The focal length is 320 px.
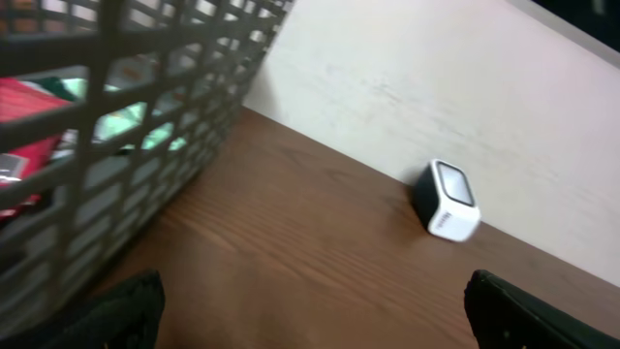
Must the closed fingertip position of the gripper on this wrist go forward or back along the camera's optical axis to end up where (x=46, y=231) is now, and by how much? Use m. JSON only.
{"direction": "forward", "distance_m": 0.024}

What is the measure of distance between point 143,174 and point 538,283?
25.84 inches

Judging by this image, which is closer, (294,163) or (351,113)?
(294,163)

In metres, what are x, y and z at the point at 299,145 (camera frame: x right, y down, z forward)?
(-0.023, -0.053, 0.570)

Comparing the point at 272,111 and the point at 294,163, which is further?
the point at 272,111

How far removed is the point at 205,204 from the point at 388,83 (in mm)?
382

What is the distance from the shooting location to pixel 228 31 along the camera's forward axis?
7.27 inches

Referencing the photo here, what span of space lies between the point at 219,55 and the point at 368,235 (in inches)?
12.76

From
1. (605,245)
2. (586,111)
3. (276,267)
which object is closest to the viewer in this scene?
(276,267)

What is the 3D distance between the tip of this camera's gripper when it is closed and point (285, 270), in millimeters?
238

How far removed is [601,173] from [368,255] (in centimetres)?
53.6

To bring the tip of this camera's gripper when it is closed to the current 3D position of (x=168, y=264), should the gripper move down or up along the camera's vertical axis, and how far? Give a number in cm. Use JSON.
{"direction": "down", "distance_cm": 4.3}

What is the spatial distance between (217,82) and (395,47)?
0.404 metres

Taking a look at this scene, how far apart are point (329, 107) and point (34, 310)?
1.666 ft

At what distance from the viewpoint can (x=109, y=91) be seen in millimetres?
106

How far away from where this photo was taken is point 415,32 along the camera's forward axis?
51.8cm

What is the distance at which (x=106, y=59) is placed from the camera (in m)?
0.096

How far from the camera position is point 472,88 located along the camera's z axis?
0.550m

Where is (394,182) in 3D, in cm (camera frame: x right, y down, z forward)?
(16.5, 1.5, 63.3)

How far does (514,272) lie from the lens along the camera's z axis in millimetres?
551

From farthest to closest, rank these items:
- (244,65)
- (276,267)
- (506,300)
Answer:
(276,267) → (244,65) → (506,300)

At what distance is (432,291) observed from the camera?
1.327ft

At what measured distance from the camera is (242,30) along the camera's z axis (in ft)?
0.682

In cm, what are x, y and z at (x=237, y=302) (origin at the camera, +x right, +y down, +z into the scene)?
(-6.4, 11.0, 27.1)

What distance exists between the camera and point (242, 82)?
29.0cm

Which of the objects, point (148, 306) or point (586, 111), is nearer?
point (148, 306)

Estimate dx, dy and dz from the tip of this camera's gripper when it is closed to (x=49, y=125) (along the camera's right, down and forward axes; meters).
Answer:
(-0.074, -0.048, -0.007)
